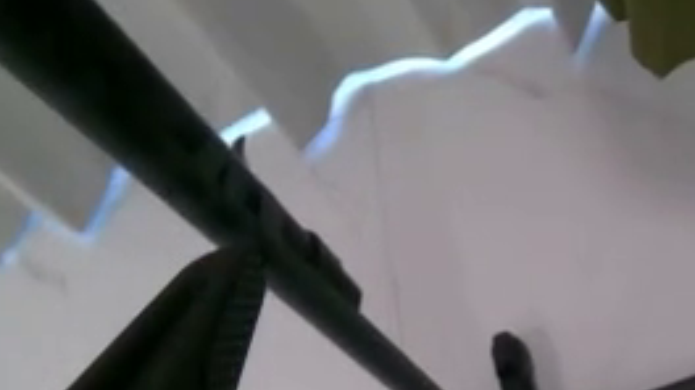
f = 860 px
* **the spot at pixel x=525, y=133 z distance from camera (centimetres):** 111.2
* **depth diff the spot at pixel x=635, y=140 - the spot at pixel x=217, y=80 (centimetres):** -22.4
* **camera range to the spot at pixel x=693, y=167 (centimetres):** 96.6
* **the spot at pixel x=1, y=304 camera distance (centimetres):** 138.8
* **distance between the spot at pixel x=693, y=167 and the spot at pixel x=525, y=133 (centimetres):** 23.2
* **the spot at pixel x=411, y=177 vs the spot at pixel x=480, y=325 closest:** spot at pixel x=480, y=325
